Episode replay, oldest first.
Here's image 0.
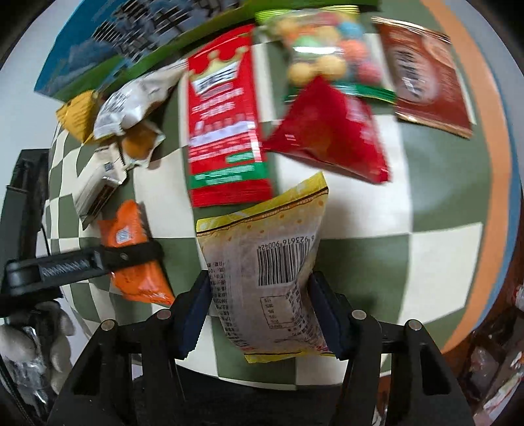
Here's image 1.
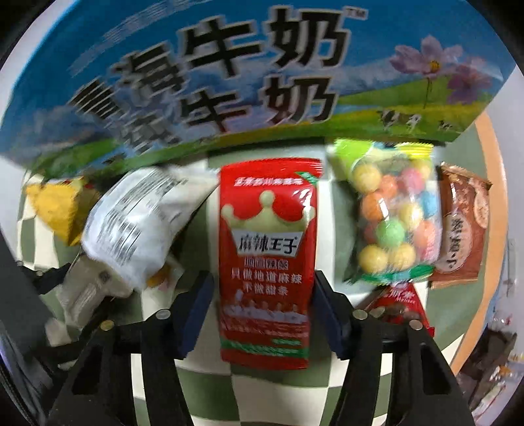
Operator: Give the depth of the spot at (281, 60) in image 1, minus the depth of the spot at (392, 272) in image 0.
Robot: -1.8 in
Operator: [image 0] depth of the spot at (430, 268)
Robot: ~3.9 in
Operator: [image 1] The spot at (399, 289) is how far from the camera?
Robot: ~3.8 in
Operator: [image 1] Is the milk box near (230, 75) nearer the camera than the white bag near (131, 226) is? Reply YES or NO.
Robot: YES
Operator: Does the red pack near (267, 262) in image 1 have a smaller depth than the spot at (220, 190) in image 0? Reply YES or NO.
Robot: YES
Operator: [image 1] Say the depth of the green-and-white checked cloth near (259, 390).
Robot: ~4.7 in
